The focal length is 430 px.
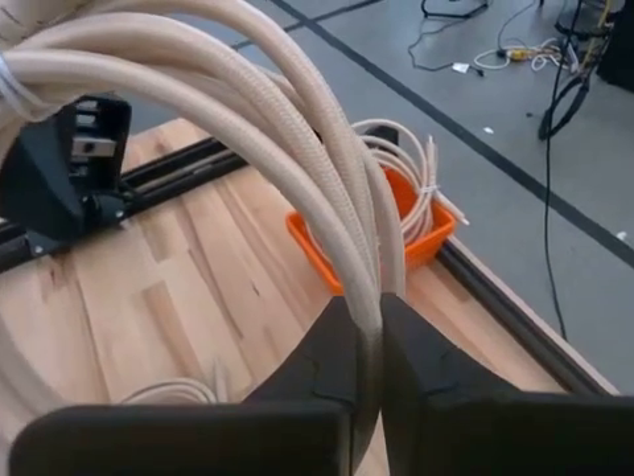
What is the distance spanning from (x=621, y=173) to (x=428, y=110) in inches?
33.72

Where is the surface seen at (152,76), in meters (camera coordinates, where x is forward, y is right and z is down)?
(0.086, -0.033, -0.032)

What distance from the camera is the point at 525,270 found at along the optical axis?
4.794ft

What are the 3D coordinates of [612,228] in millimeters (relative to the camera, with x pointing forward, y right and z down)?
(1543, 1077, -36)

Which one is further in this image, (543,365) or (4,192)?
(543,365)

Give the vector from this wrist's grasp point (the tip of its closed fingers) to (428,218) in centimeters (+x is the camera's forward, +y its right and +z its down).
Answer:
(35.7, 11.0, -4.0)

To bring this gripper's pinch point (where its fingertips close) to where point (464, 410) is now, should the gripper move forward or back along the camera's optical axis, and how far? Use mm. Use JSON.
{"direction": "back", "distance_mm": 57}

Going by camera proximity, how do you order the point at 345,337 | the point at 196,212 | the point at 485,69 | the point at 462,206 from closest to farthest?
1. the point at 345,337
2. the point at 196,212
3. the point at 462,206
4. the point at 485,69

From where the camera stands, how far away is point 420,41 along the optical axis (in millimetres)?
2479

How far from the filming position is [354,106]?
2140 millimetres

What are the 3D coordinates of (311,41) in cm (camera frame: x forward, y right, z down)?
(260.1, -3.6, -118.8)

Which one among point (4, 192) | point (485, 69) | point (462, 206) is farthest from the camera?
point (485, 69)

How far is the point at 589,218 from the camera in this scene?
5.177ft

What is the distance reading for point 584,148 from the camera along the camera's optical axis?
5.974 feet

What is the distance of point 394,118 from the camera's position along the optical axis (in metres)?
2.053

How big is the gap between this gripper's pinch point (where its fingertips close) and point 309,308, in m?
0.379

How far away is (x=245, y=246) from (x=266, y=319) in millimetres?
110

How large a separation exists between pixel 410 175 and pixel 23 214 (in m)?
0.373

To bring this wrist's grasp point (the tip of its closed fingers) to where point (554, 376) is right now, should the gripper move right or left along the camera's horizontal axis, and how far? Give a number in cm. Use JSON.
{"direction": "right", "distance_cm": 21.9}

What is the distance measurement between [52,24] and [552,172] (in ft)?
6.419

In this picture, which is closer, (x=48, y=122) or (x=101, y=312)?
(x=48, y=122)

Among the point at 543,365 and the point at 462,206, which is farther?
the point at 462,206

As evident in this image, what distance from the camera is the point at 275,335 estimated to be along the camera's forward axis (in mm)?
464

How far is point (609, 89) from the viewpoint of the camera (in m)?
2.063

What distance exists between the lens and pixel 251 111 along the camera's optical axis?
0.303 ft

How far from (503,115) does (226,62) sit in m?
2.177

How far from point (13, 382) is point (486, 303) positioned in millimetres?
435
